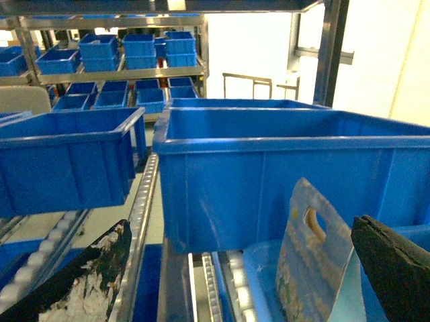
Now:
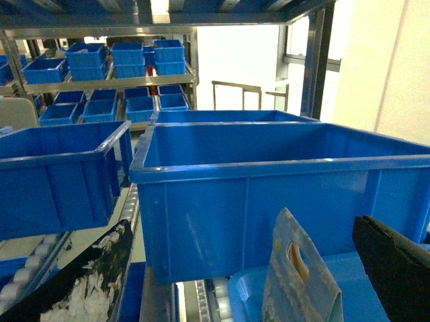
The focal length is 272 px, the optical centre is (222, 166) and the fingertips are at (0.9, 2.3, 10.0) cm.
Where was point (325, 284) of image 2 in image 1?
[343, 238]
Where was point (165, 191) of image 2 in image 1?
[186, 162]
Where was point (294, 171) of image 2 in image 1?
[310, 147]
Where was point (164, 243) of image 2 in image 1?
[184, 214]
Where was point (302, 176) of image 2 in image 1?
[318, 152]
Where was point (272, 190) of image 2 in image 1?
[288, 165]
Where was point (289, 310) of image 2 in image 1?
[304, 270]
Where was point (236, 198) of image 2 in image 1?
[252, 171]
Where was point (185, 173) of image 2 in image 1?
[206, 145]
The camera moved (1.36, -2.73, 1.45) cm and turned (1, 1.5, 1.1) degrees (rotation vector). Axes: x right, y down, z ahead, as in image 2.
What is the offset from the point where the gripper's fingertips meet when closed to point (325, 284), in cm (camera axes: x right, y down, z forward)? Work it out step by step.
In image 1: (343, 238)
Lens distortion: small
Corrected for the turn = (343, 238) rotated by (-1, -1.5, -1.1) degrees = (336, 240)
Parallax in y = 240 - 284 = -44 px
Pixels from centre = 240 - 166 = 74 px
Depth = (focal length * move down - pixels from centre * move ahead) / parallax = (272 * (-2.73) - 74 * 1.45) / (-44) = (-742.56 - 107.3) / (-44) = -849.86 / (-44) = 19.3 cm
Right of the camera ≈ 7.4 cm
Down from the camera ≈ 8.5 cm
Offset = (right, down, depth) - fingertips = (7.4, 8.5, 19.3) - (0.9, 2.3, 10.0) = (6.5, 6.2, 9.3) cm
Between the fingers? no
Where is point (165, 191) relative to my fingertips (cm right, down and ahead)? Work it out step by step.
In image 1: (186, 162)
Lens distortion: small
Corrected for the turn = (186, 162) rotated by (-1, -1.5, -1.1) degrees = (179, 168)
Parallax in y = 168 - 191 = -23 px
Pixels from centre = 168 - 166 = 2 px
Depth = (focal length * move down - pixels from centre * move ahead) / parallax = (272 * (-2.73) - 2 * 1.45) / (-23) = (-742.56 - 2.9) / (-23) = -745.46 / (-23) = 32.4 cm
Right of the camera = (x - centre x) * depth / focal length = (165 - 222) * 32.4 / 272 = -6.8 cm
Down from the camera = (y - centre y) * depth / focal length = (191 - 166) * 32.4 / 272 = 3.0 cm
Offset = (right, down, depth) - fingertips = (-6.8, 3.0, 32.4) - (0.9, 2.3, 10.0) = (-7.7, 0.7, 22.4) cm
Between the fingers? no
